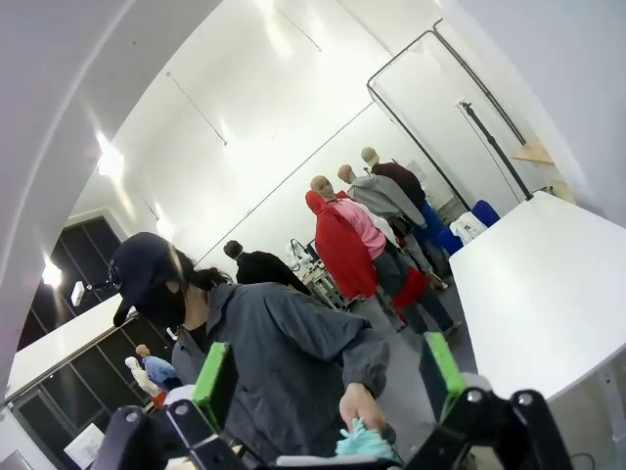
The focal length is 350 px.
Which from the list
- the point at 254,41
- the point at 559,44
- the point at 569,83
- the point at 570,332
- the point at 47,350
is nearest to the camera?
the point at 570,332

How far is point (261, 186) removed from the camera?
490.7 cm

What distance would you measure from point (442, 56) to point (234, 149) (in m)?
3.061

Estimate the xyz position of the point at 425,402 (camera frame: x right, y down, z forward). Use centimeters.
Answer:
(71.7, 100.8, 201.5)

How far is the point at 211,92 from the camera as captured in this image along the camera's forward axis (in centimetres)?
462.2

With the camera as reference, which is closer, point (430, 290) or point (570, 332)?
point (570, 332)

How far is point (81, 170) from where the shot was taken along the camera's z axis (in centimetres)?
202.0

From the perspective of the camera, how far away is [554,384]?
57.0 cm

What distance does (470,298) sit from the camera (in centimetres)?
116.0

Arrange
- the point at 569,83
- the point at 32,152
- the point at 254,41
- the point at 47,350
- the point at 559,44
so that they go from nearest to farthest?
the point at 559,44 < the point at 569,83 < the point at 32,152 < the point at 254,41 < the point at 47,350

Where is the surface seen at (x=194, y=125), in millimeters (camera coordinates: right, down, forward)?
(-1777, -1768, 4851)

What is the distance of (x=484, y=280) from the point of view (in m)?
1.183

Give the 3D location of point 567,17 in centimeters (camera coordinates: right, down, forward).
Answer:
(77.9, -69.6, 70.4)

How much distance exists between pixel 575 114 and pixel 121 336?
8.163 meters

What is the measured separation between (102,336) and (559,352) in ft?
24.604

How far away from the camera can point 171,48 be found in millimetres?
1880

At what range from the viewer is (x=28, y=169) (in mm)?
1553

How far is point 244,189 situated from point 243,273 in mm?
2068

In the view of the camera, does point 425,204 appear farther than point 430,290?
Yes

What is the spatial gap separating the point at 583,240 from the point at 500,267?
13.89 inches

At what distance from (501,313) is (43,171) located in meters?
2.431

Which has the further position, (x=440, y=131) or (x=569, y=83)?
(x=440, y=131)

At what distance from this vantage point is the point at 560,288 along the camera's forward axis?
80.0 cm
